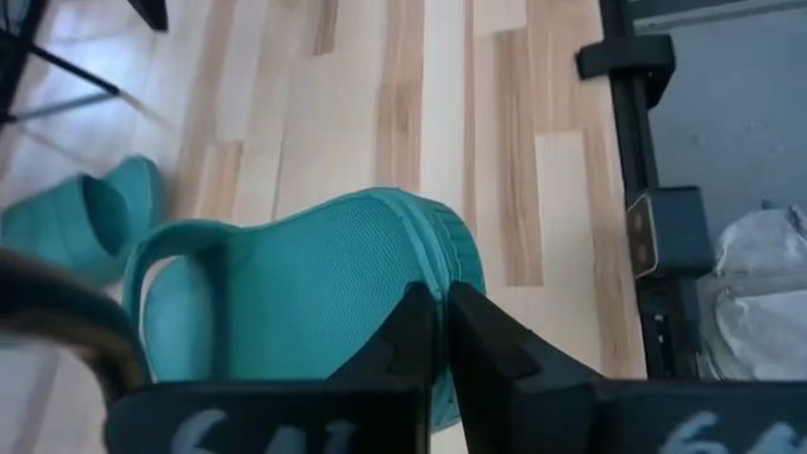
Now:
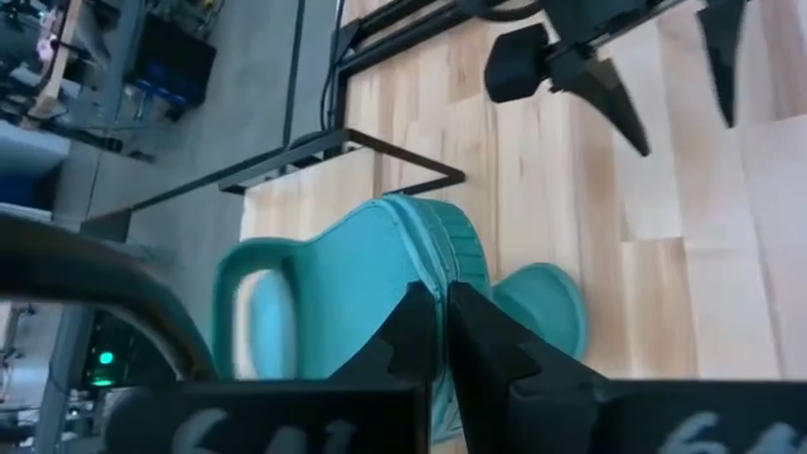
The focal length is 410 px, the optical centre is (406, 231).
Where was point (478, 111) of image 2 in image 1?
[144, 36]
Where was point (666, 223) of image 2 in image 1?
[239, 129]
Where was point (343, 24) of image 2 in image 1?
out of view
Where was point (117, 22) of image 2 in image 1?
out of view
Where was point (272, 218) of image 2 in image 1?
out of view
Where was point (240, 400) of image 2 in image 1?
on the gripper
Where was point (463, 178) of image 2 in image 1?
[118, 92]
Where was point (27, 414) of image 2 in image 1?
out of view
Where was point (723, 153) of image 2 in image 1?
[281, 77]
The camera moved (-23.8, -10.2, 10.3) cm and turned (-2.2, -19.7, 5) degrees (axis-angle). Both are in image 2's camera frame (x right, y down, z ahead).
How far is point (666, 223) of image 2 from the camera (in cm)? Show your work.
Same point in image 1: (239, 129)
Lens distortion: small
Corrected for the turn = (239, 129) rotated by (2.2, 19.7, -5) degrees = (379, 129)
Shift in x = 379 - 666 = -287 px
Pixels from centre = 379 - 406 = -27 px
Depth = (focal length · move right - pixels from centre · move ahead) / shift = (410 · (-23.8) - (-27) · 10.3) / (-287) = (-9758 - (-278.1)) / (-287) = -9479.9 / (-287) = 33.0 cm
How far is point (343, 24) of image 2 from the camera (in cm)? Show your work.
Same point in image 1: out of view, so can't triangulate
Estimated depth ≈ 62.9 cm
